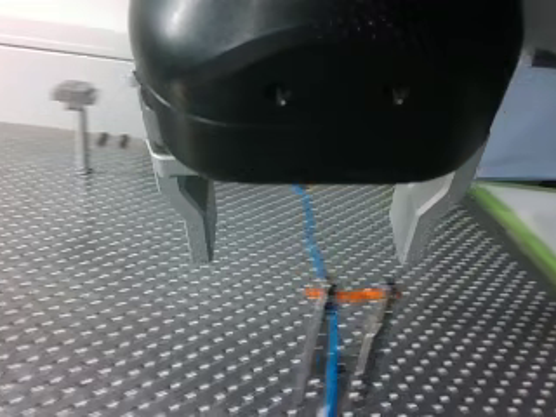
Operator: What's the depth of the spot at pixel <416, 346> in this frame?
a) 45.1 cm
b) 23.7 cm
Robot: a)
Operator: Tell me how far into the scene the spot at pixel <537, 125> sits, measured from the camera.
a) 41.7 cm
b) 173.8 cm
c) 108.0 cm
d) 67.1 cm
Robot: c)
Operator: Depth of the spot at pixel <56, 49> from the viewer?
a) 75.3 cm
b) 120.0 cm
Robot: b)
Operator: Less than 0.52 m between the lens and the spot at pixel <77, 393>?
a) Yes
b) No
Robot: a)
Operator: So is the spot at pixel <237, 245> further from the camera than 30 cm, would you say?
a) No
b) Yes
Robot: b)
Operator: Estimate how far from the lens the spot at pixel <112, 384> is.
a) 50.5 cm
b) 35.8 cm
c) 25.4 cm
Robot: b)
